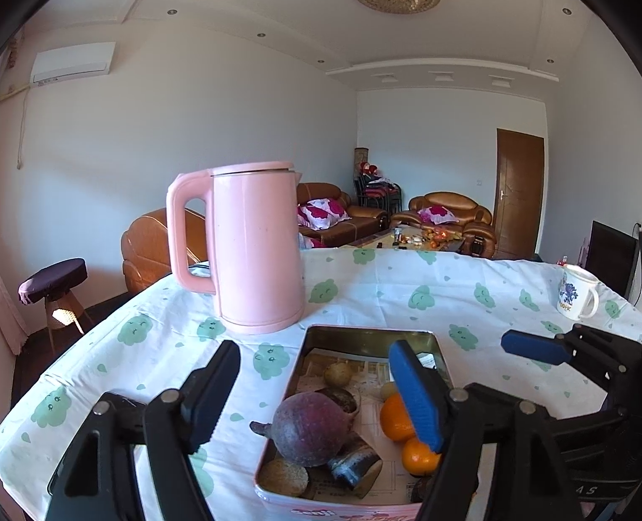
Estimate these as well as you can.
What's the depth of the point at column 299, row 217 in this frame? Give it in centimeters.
256.7 cm

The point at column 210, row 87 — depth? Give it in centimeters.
208.1 cm

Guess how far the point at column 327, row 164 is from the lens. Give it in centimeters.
392.3 cm

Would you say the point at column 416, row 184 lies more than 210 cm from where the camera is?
yes

